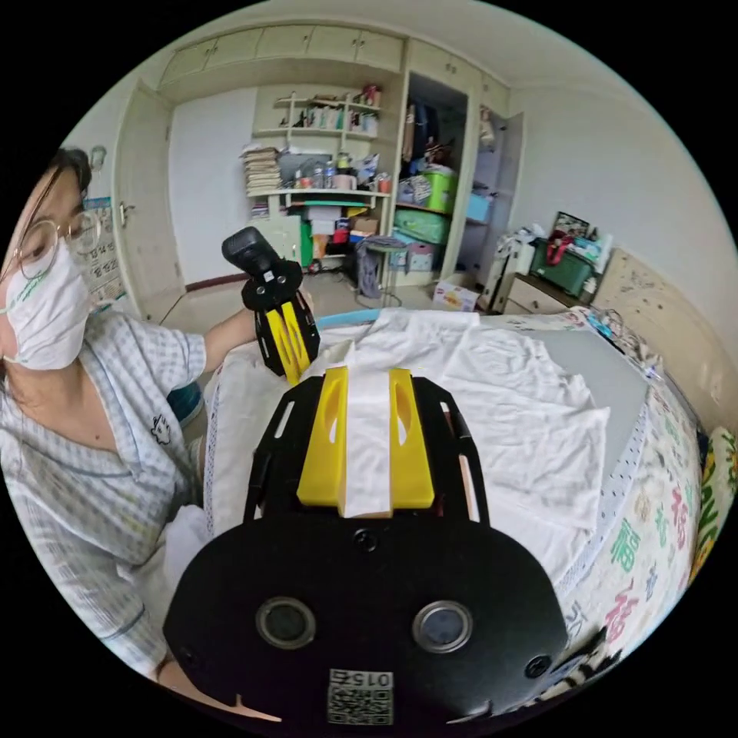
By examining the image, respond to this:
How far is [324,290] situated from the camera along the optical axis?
2.145 meters

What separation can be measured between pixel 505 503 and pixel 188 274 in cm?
341.7

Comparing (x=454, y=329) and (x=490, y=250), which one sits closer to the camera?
(x=454, y=329)

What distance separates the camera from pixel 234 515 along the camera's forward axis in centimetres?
21.4

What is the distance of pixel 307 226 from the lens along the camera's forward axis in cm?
194.8

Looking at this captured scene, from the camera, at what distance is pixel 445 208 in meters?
1.966

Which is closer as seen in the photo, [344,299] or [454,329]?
[454,329]

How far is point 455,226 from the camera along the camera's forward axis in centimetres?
198.5

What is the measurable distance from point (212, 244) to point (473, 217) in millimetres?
3286

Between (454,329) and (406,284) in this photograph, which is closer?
(454,329)

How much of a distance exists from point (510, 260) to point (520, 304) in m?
0.479

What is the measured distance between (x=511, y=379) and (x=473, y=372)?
4.02 inches

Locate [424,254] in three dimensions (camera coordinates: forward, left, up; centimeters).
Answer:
(236.2, -64.6, 147.3)

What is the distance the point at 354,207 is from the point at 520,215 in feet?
6.378

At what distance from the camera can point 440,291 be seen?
2.079m

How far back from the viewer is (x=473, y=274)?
8.844 ft

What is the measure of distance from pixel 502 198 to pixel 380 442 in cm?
323.8

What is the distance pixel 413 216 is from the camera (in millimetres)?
2007

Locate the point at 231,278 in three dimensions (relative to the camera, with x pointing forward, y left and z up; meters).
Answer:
(2.291, 1.798, 1.251)

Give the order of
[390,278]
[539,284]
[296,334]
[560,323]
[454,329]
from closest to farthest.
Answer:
[296,334], [454,329], [560,323], [539,284], [390,278]

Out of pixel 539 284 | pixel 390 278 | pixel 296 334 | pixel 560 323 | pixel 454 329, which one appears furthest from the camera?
pixel 390 278

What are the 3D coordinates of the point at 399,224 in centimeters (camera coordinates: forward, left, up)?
(204.9, -30.7, 167.4)

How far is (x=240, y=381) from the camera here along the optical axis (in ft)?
1.187
